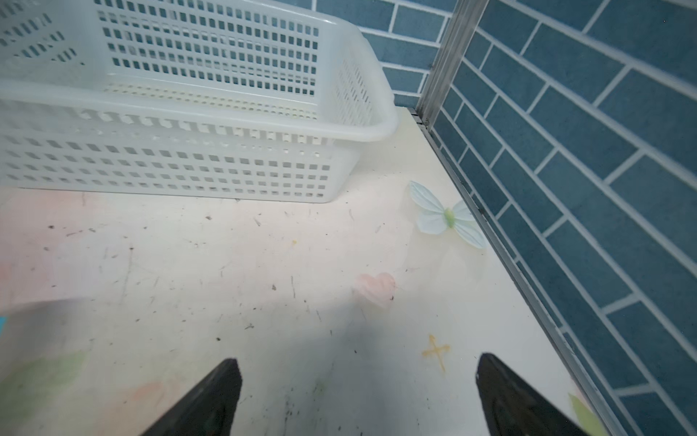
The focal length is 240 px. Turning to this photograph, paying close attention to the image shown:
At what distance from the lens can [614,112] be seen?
0.248 meters

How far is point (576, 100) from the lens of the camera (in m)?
0.279

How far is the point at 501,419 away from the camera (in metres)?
0.078

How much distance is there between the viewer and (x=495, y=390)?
0.080 metres

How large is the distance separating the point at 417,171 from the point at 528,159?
0.149m

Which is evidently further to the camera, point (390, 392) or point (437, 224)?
point (437, 224)

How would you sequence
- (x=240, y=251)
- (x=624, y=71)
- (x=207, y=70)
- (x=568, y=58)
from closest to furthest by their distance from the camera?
(x=240, y=251)
(x=624, y=71)
(x=568, y=58)
(x=207, y=70)

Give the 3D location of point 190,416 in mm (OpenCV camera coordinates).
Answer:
(-45, 48, 67)

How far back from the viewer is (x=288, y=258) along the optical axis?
0.219m

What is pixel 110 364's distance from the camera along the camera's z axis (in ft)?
0.491

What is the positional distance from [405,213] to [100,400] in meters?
0.275

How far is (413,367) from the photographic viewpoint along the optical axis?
18.8 cm

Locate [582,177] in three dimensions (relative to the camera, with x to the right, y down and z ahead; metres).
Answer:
(0.256, -0.054, 0.276)

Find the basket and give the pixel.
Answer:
(195, 102)

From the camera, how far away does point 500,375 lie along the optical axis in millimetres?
80

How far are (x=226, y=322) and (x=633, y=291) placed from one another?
14.60 inches

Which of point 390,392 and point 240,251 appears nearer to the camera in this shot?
point 390,392

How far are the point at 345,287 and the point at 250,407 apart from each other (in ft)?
0.331
